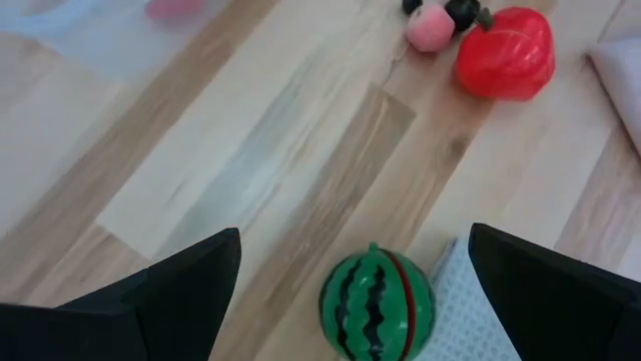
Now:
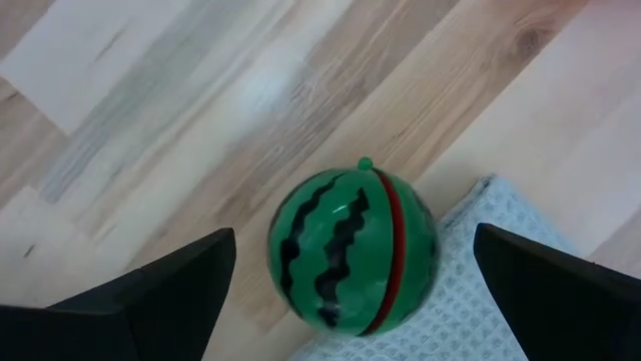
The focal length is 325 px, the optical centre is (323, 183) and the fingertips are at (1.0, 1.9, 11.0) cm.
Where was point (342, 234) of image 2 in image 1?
[371, 295]
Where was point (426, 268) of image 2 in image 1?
[427, 309]
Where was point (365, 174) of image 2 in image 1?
[377, 254]
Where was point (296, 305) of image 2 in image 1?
[351, 351]
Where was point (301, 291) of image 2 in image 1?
[353, 340]
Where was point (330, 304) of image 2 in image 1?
[373, 346]
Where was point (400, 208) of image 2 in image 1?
[404, 272]
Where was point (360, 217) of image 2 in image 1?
[382, 282]
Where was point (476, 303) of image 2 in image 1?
[467, 333]
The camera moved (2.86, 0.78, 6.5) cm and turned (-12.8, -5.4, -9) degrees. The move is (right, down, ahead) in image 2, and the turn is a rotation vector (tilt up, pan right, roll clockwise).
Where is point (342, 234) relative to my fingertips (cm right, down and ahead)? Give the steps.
Same point in image 1: (371, 295)
Lens distortion: small
With the camera's turn undone = (371, 295) rotated by (12.8, 5.4, 9) degrees = (387, 228)
Shift in x = 387 - 342 = 45 px
Pixels from centre = 387 - 323 = 64 px
Depth = (focal length × move right - pixels from centre × move ahead) / shift = (325 × 2.86 - 64 × 6.5) / 45 = (929.5 - 416) / 45 = 513.5 / 45 = 11.4 cm
Right of the camera = (x - centre x) × depth / focal length = (342 - 323) × 11.4 / 325 = 0.7 cm
Down from the camera = (y - centre y) × depth / focal length = (234 - 183) × 11.4 / 325 = 1.8 cm
Offset = (right, down, depth) - fingertips = (0.7, 1.8, 11.4) - (1.0, 1.9, 11.0) = (-0.3, -0.1, 0.4) cm
Between the fingers? yes
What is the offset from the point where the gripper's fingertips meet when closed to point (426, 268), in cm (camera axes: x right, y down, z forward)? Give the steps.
Same point in image 1: (427, 309)
Lens distortion: small, but the shift is too small to rely on once the turn is undone
Depth by eye ≈ 11.6 cm
Right of the camera = (x - centre x) × depth / focal length = (426 - 323) × 11.6 / 325 = 3.7 cm
Down from the camera = (y - centre y) × depth / focal length = (268 - 183) × 11.6 / 325 = 3.0 cm
Offset = (right, down, depth) - fingertips = (3.7, 3.0, 11.6) - (1.0, 1.9, 11.0) = (2.7, 1.1, 0.6) cm
Between the fingers? maybe
